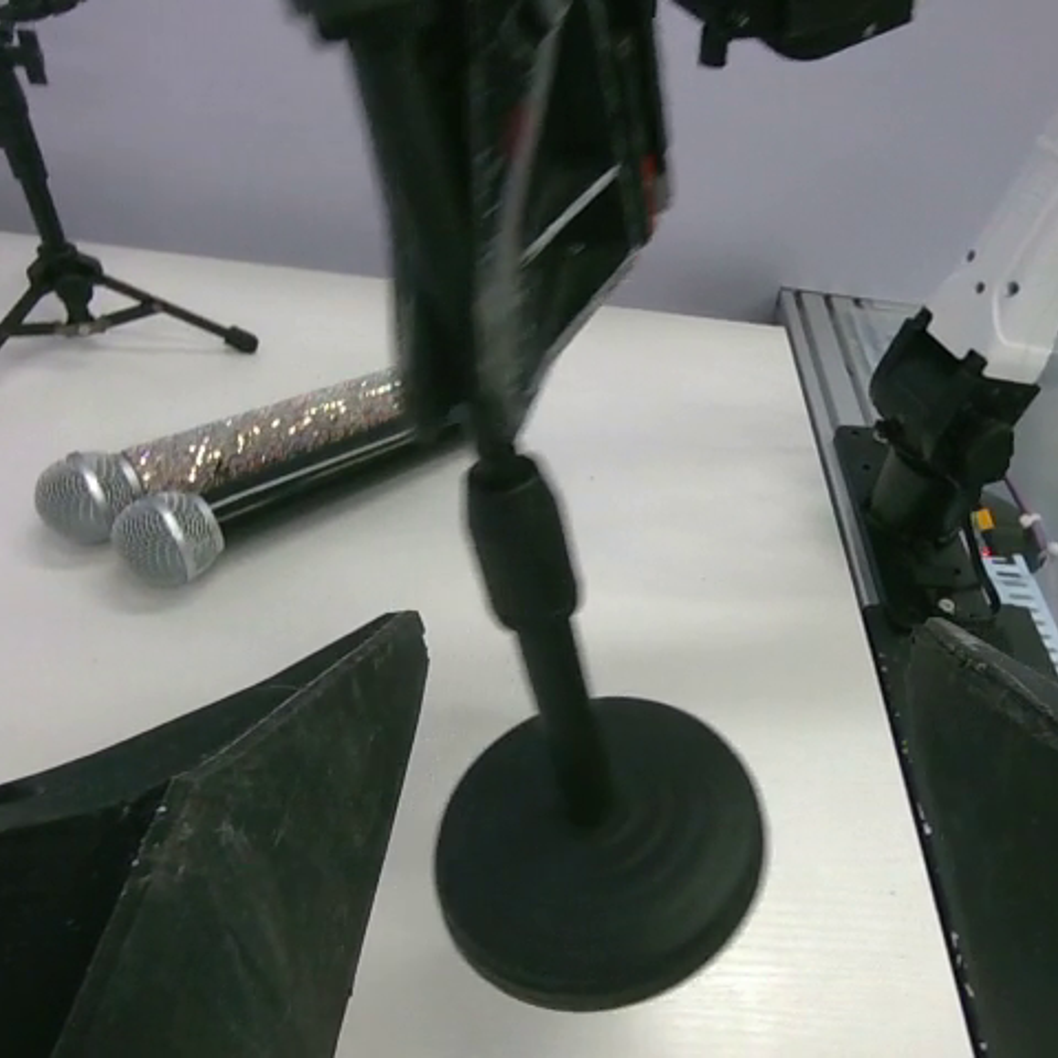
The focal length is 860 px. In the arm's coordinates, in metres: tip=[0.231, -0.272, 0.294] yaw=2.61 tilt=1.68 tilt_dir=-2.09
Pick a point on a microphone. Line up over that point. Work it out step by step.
Microphone: pixel (214, 461)
Going straight down, the gripper lands at: (608, 949)
Gap right in the image ≈ -0.239 m
Gap up in the image ≈ 0.292 m
Image right, in the arm's axes = (cos(yaw), sin(yaw)) = (cos(2.61), sin(2.61)) = (-0.862, 0.507)
Image up, in the arm's axes = (-sin(yaw), cos(yaw)) = (-0.507, -0.862)
Move = gap right · image right + gap up · image up = -0.239 · (-0.862, 0.507) + 0.292 · (-0.507, -0.862) = (0.058, -0.373) m
New position = tip + move = (0.231, -0.272) + (0.058, -0.373) = (0.289, -0.645) m
Distance to move = √(0.058² + (-0.373)²) = 0.377 m
Lined up to begin with (within 0.02 m)? 0.377 ≥ 0.02, so no
